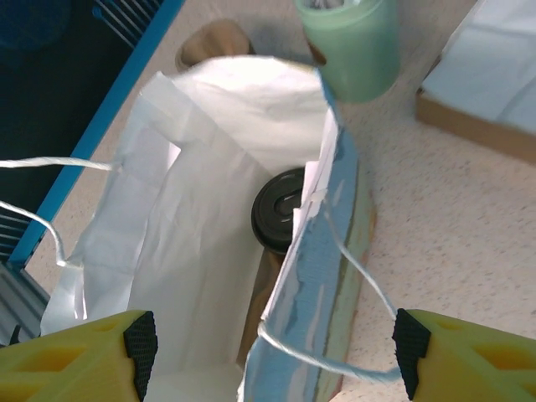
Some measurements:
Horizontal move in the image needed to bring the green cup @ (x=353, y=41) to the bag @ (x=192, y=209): left.
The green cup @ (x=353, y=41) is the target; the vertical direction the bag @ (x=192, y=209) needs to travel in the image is up.
